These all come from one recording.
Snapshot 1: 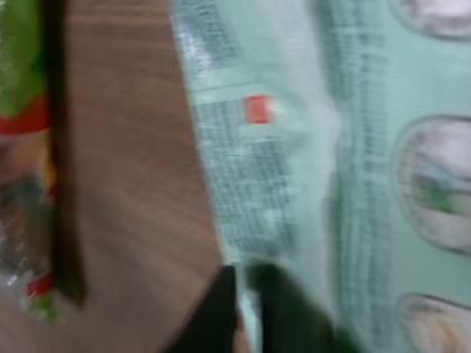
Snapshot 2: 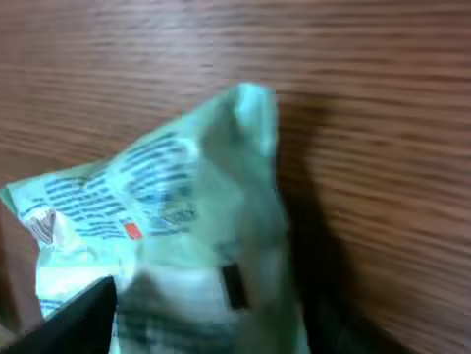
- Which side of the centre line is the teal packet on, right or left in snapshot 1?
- right
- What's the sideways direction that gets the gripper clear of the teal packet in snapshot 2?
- right
